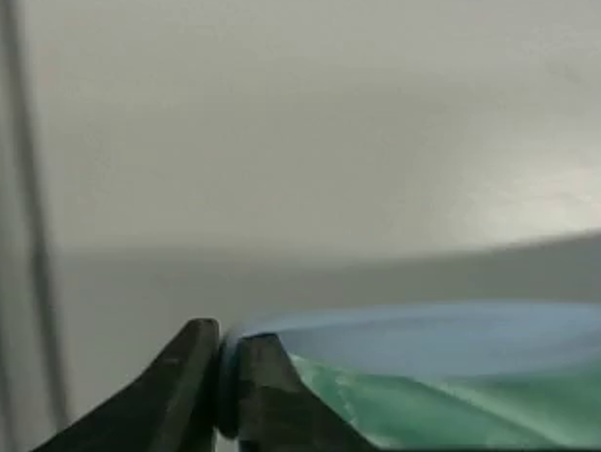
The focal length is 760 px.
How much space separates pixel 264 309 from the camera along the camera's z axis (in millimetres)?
349

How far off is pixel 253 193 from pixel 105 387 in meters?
0.12

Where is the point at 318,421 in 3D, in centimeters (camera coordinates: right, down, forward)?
(0.2, 2.4, 9.3)

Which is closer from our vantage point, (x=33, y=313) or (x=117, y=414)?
(x=117, y=414)

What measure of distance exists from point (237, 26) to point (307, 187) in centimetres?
8.1

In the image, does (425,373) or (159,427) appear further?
(425,373)

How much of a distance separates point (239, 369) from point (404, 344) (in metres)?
0.24

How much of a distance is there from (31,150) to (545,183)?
0.783 feet

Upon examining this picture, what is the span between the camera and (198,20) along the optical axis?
13.90 inches

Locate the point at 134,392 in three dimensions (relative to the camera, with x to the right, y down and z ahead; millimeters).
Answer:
(-23, 23, 103)

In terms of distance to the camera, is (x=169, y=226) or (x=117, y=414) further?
(x=169, y=226)

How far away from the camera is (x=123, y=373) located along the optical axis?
35.2 cm

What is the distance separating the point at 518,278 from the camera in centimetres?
34.5

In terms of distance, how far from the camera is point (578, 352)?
0.34 metres

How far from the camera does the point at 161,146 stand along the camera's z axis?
13.90 inches

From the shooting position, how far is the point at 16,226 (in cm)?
35.7

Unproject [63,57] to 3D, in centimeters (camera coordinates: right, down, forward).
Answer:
(-11.3, -8.0, 35.6)

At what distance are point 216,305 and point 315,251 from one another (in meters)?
0.05

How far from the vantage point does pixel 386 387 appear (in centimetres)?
34.3

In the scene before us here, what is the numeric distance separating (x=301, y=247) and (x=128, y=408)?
0.835ft

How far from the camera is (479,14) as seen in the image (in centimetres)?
34.7
